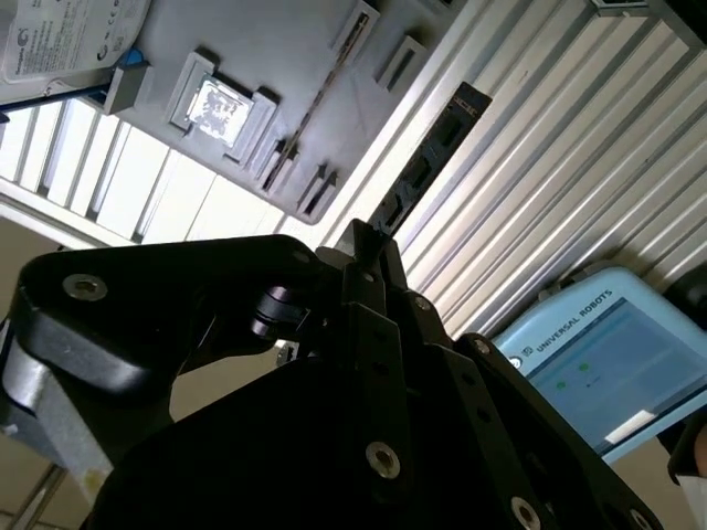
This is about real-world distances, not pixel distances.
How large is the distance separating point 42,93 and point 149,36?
3.73 inches

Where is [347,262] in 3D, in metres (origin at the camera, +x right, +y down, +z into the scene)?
(-0.002, -0.001, 0.129)

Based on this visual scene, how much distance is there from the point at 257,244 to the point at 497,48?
27.1 cm

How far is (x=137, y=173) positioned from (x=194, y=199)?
48 mm

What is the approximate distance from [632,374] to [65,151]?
0.53 m

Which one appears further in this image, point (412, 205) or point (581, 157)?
point (581, 157)

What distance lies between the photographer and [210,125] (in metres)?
0.31

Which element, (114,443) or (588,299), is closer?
(114,443)

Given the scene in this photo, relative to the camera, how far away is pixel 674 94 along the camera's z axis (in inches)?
12.38

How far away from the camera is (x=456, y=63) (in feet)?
1.00

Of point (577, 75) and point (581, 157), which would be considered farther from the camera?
point (581, 157)

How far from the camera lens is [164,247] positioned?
0.292 feet

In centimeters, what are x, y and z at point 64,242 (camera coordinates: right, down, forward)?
(-24.9, -1.9, 37.4)

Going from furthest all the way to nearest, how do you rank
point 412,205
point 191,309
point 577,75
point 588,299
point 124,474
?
1. point 588,299
2. point 577,75
3. point 412,205
4. point 191,309
5. point 124,474

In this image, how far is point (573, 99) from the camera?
1.037 ft

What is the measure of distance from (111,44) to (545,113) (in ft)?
0.96

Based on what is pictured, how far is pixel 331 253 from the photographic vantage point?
0.13 metres

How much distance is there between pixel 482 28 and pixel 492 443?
29.8 cm

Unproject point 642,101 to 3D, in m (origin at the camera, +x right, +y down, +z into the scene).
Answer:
(0.212, -0.120, 0.317)

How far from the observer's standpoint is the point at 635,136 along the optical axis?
32.9 cm

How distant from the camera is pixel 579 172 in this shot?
34.3cm

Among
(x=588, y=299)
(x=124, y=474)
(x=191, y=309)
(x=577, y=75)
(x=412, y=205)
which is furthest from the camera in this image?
(x=588, y=299)

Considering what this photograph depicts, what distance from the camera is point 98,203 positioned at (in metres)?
0.36
